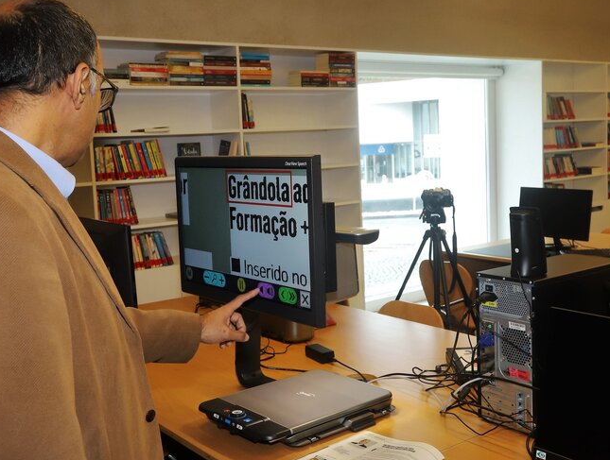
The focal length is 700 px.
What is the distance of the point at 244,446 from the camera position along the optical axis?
5.41ft

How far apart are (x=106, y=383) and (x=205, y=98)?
4.07 meters

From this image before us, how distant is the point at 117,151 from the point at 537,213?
11.0 ft

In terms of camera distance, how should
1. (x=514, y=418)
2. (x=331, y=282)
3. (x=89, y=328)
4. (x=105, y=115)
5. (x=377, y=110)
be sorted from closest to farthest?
(x=89, y=328), (x=514, y=418), (x=331, y=282), (x=105, y=115), (x=377, y=110)

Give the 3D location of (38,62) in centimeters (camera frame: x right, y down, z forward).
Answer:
(-42, -27, 114)

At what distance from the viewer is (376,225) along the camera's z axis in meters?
6.50

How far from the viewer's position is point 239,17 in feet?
16.4

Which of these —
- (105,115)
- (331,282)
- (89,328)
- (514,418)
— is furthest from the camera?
(105,115)

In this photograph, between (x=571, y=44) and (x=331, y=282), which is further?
(x=571, y=44)

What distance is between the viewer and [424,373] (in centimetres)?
206

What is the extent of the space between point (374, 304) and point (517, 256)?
466cm

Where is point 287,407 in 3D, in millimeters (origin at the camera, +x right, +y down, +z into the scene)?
(-43, 433, 1704)

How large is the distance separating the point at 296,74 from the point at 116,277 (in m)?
3.23

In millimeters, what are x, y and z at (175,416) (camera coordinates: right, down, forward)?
(-339, 491, 1863)

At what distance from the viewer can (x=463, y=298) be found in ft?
14.0

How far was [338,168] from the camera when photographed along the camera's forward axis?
549 cm

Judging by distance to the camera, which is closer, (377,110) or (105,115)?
(105,115)

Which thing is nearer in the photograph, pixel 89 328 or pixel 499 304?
pixel 89 328

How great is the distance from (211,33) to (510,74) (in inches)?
133

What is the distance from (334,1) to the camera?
5425mm

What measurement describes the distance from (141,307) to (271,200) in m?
1.66

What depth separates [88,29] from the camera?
123 centimetres

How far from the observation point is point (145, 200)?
15.9 feet
